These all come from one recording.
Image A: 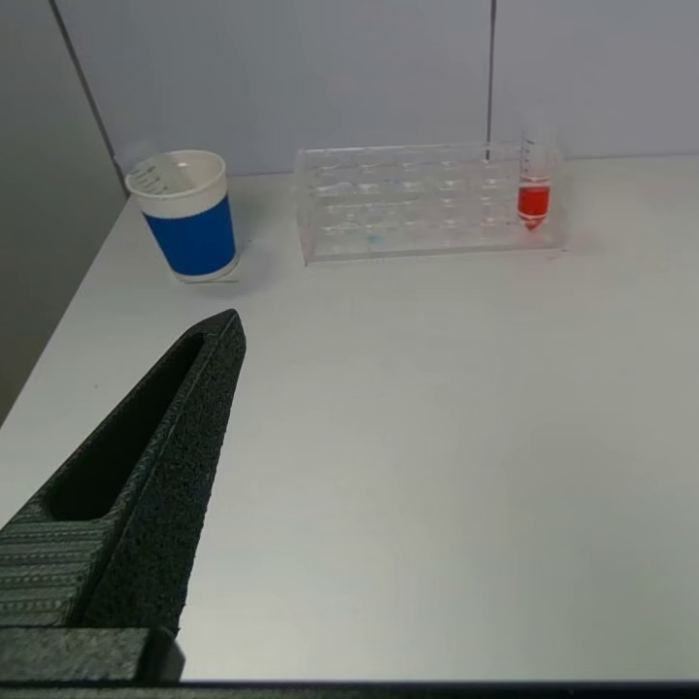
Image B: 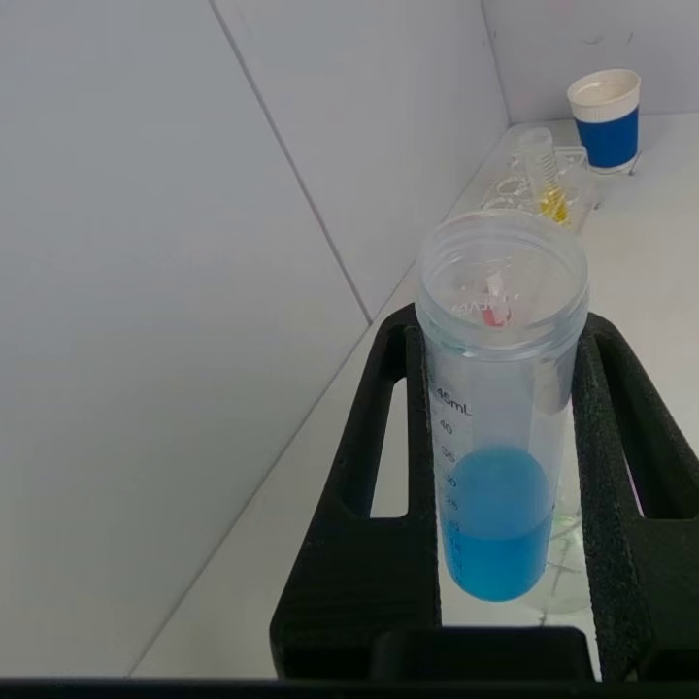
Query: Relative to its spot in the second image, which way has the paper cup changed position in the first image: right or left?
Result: left
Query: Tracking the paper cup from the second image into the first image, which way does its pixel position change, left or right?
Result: left
